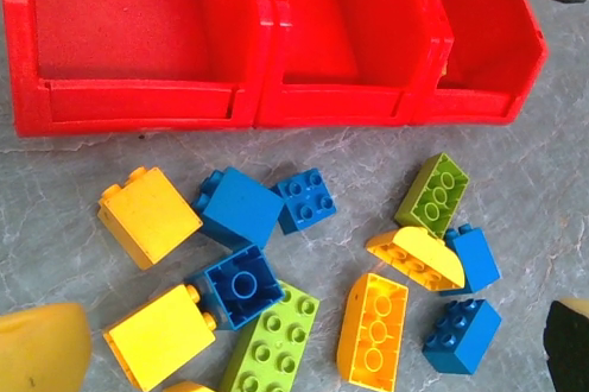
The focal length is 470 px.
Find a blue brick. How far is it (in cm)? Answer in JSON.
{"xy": [238, 288], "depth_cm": 24.0}
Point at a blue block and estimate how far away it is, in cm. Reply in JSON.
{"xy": [454, 349], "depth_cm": 29.2}
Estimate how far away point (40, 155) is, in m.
0.24
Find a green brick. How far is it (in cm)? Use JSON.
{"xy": [267, 355], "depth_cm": 24.5}
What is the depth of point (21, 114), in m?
0.21
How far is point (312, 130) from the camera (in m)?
0.33
